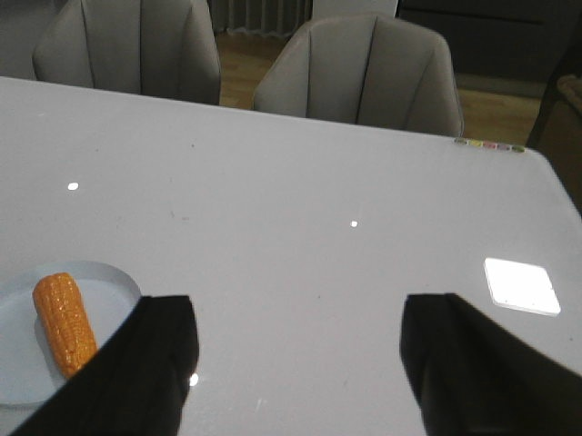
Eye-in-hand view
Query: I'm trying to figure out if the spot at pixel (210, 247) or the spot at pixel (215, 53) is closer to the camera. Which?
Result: the spot at pixel (210, 247)
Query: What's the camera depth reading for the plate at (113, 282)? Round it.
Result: about 54 centimeters
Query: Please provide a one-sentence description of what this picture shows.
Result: The picture shows a mostly empty white table with an elongated orange object on a light grey plate at the left, padded grey chairs behind the table, and two dark, blurred gripper fingers in the foreground.
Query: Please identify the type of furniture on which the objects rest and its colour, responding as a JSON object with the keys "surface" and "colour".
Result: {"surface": "table", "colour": "white"}
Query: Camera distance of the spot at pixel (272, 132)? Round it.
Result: about 90 centimeters
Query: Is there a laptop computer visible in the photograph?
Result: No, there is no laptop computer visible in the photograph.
